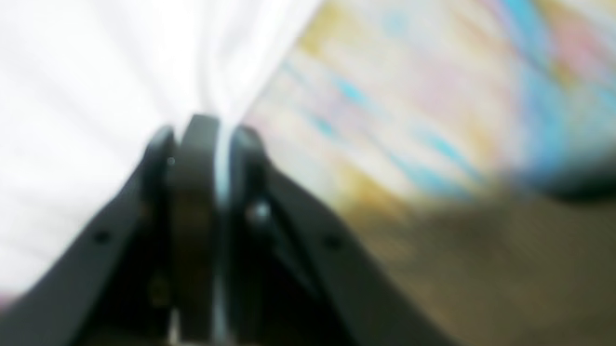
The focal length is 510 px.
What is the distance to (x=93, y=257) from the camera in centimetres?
7.4

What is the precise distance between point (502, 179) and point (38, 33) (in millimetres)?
110

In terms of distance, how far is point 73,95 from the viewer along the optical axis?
0.364 ft

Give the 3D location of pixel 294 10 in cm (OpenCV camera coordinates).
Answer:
(-0.4, -3.5, 11.2)

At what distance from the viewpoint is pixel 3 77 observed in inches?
4.31

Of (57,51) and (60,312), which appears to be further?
(57,51)

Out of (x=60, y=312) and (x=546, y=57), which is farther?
(x=546, y=57)

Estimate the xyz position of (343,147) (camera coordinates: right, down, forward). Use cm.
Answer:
(0.7, -0.6, 12.0)

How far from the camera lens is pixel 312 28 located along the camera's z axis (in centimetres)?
11.5

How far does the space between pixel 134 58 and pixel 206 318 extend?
60 mm

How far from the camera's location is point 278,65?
0.371 ft

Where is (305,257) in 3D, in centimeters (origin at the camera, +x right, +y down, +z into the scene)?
(-0.1, 1.3, 8.0)

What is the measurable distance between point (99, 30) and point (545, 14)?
97mm

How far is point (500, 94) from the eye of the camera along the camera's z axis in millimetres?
122

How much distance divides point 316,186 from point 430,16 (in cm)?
4.5

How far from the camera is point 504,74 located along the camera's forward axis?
12.2cm

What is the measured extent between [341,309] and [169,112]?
0.210 ft

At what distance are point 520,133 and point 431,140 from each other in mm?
19

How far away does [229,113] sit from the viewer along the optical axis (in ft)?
0.36

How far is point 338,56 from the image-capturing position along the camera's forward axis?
0.12 meters
